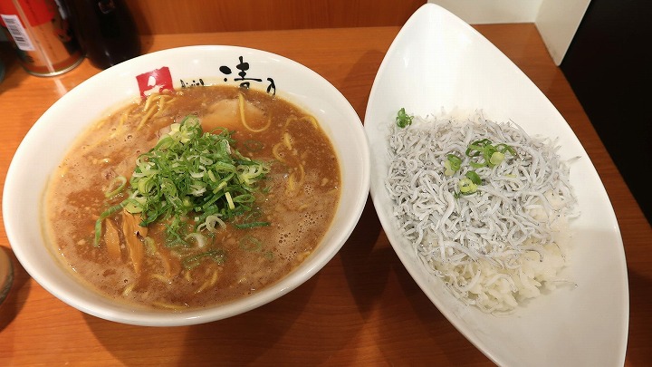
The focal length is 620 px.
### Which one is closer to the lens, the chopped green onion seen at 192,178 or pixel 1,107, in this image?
The chopped green onion seen at 192,178.

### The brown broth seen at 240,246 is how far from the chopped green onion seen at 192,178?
About 46mm.

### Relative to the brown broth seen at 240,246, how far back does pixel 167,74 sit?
About 62mm.

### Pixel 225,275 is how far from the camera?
About 326mm.

